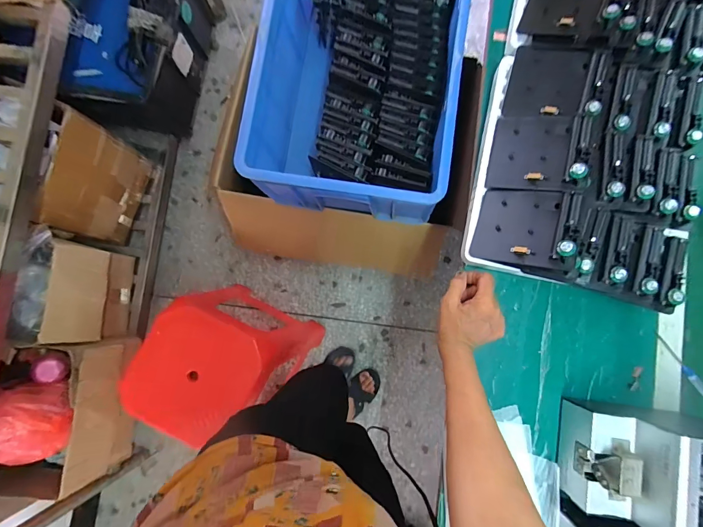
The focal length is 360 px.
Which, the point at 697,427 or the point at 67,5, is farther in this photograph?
the point at 67,5

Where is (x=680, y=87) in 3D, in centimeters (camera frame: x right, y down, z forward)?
(47.9, -25.6, 49.8)

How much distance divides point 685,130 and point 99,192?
48.90 inches

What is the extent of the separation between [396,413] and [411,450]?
13.1 cm

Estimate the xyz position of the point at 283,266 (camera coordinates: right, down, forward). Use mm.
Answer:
(-235, 14, 1310)

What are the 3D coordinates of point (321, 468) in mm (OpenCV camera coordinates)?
(-40, 290, 507)

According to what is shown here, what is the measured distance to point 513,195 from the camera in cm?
50.7

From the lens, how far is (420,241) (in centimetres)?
83.0

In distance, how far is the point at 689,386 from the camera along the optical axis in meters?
0.50

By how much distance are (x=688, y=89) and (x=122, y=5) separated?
127.7 cm

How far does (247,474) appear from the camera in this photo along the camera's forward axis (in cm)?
46.9

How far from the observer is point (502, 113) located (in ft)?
1.75

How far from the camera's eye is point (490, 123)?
0.54 meters

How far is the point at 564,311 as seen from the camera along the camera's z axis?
0.52 m

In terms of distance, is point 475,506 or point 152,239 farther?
point 152,239

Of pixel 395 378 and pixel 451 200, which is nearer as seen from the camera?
pixel 451 200

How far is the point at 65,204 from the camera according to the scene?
0.92 m

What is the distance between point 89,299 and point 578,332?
104.8 centimetres

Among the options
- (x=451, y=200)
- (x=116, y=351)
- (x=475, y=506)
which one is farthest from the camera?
(x=116, y=351)

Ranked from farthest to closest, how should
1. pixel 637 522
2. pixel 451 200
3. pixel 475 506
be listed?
1. pixel 451 200
2. pixel 637 522
3. pixel 475 506

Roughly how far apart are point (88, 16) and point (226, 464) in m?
1.18

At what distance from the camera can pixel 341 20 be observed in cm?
73.7

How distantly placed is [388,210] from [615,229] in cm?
41.9
